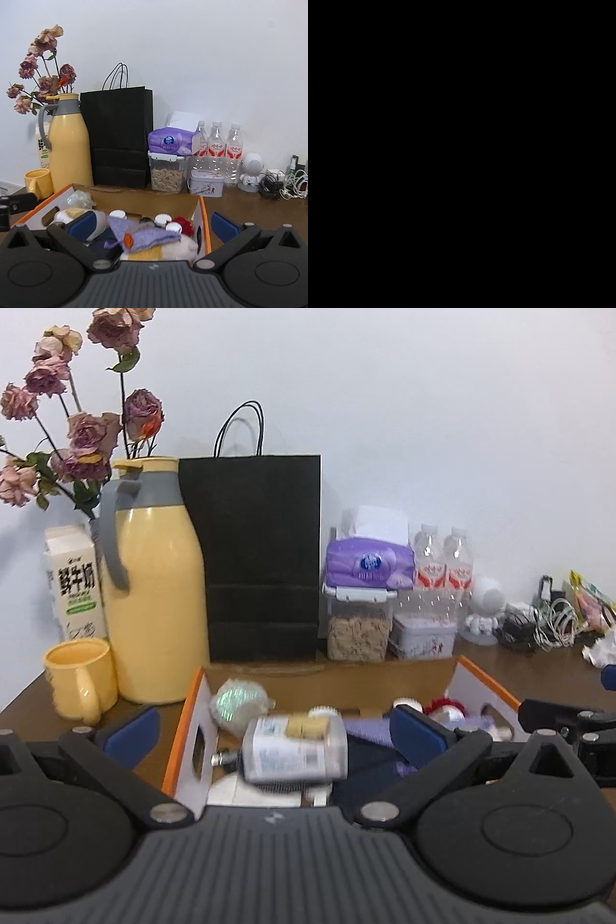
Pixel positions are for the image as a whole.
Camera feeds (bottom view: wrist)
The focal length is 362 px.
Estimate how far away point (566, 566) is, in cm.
66.6
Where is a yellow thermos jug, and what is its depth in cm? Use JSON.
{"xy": [155, 595], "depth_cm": 40.9}
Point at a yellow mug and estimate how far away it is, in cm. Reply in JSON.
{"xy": [80, 678], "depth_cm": 36.6}
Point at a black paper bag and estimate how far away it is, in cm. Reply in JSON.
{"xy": [261, 557], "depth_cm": 54.3}
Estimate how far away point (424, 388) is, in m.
0.554
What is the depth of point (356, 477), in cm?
61.1
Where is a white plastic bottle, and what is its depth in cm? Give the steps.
Pixel: (294, 753)
Edge pixels: (241, 750), (347, 747)
Apparent size = sqrt((347 - 241)**2 + (750 - 747)**2) = 106 px
True size ~ 8.2 cm
Distance = focal length * true size / apparent size = 362 * 8.2 / 106 = 28.0 cm
